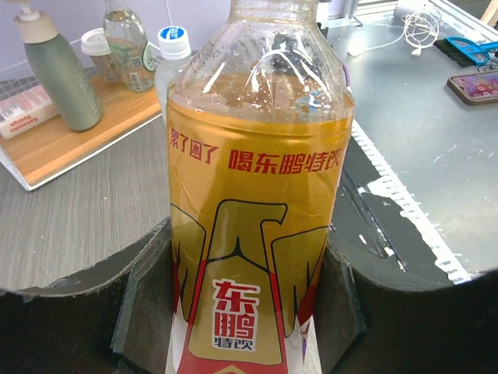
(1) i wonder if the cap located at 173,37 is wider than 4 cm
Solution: no
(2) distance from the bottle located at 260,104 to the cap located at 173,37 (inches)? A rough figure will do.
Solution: 11 in
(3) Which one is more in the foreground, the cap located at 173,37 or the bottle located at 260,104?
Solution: the bottle
